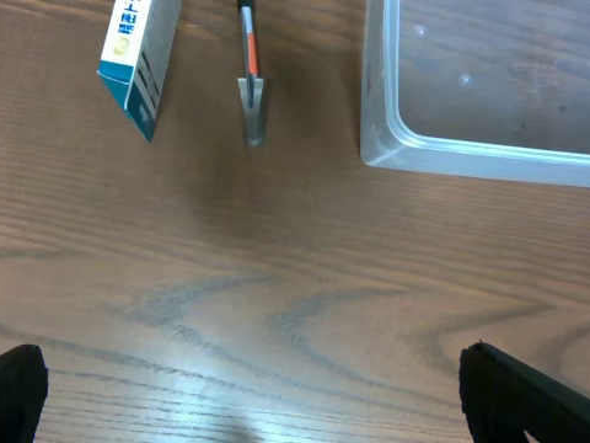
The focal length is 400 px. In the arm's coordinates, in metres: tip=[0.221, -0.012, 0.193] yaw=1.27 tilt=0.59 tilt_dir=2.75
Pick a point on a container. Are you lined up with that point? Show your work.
Container: pixel (509, 81)
Where the gripper would land: (244, 302)
Error right in the picture ≈ 0.217 m
Error up in the picture ≈ 0.182 m
Picture right, in the arm's axes = (cos(yaw), sin(yaw)) = (cos(1.27), sin(1.27)) = (0.296, 0.955)
Picture up, in the arm's axes = (-sin(yaw), cos(yaw)) = (-0.955, 0.296)
Move = error right · picture right + error up · picture up = 0.217 · (0.296, 0.955) + 0.182 · (-0.955, 0.296) = (-0.110, 0.261) m
Target = tip + move = (0.221, -0.012) + (-0.110, 0.261) = (0.111, 0.249) m
Length of the move = √((-0.110)² + 0.261²) = 0.283 m
Lined up (within 0.02 m)? 0.283 ≥ 0.02, so no
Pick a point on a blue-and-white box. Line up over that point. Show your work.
Blue-and-white box: pixel (143, 23)
Where the gripper would land: (244, 302)
Error right in the picture ≈ -0.065 m
Error up in the picture ≈ 0.169 m
Picture right, in the arm's axes = (cos(yaw), sin(yaw)) = (cos(1.27), sin(1.27)) = (0.296, 0.955)
Picture up, in the arm's axes = (-sin(yaw), cos(yaw)) = (-0.955, 0.296)
Move = error right · picture right + error up · picture up = -0.065 · (0.296, 0.955) + 0.169 · (-0.955, 0.296) = (-0.181, -0.012) m
Target = tip + move = (0.221, -0.012) + (-0.181, -0.012) = (0.040, -0.024) m
Length of the move = √((-0.181)² + (-0.012)²) = 0.181 m
Lined up already (within 0.02 m)? 0.181 ≥ 0.02, so no
